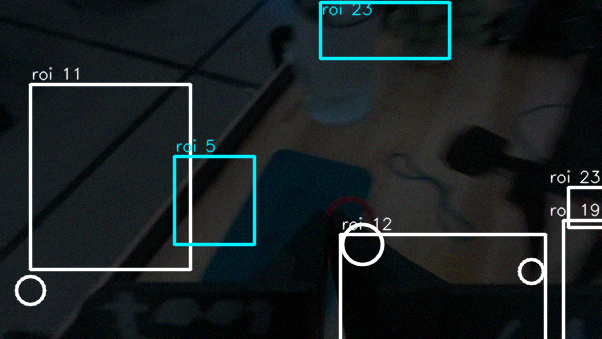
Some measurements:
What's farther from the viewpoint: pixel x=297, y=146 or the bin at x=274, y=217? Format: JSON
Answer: {"answer": "pixel x=297, y=146"}
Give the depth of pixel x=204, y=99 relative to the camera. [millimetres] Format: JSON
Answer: {"answer_mm": 1919}
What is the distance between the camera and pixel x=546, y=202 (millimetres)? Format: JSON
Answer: {"answer_mm": 210}
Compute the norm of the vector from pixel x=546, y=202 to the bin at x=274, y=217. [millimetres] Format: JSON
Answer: {"answer_mm": 280}
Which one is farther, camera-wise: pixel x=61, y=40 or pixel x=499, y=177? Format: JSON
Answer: {"answer": "pixel x=61, y=40"}
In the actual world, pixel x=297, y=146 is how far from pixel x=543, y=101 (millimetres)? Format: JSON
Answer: {"answer_mm": 368}
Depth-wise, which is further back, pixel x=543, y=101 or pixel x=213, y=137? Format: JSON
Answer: {"answer": "pixel x=213, y=137"}
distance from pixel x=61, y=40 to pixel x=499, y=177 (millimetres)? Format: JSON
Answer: {"answer_mm": 3520}
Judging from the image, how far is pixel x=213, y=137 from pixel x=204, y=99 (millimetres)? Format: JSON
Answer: {"answer_mm": 361}
